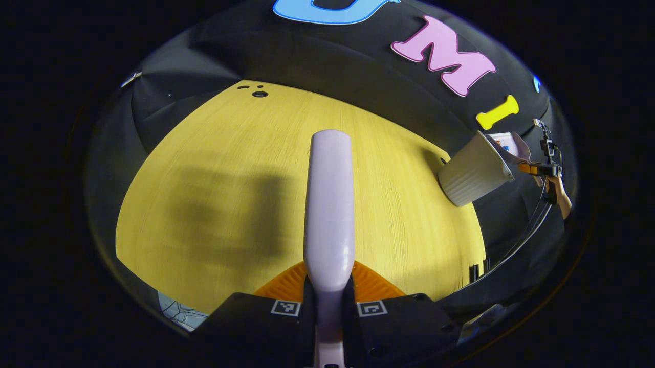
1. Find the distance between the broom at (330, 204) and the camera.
11.2 centimetres
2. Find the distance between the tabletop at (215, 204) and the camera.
23.1 centimetres
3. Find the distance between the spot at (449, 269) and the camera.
32.0 centimetres
